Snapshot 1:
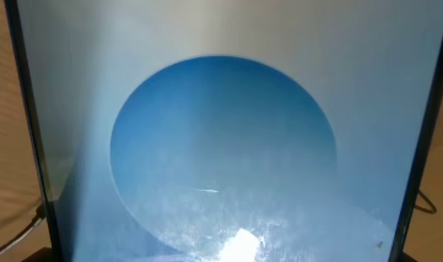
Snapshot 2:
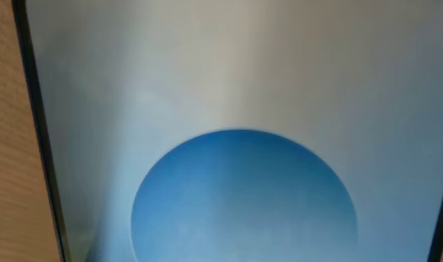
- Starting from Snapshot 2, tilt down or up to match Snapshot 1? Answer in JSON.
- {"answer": "down"}
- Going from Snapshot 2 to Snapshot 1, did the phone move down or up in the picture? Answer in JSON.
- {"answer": "up"}
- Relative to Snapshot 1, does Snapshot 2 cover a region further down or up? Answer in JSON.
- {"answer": "up"}
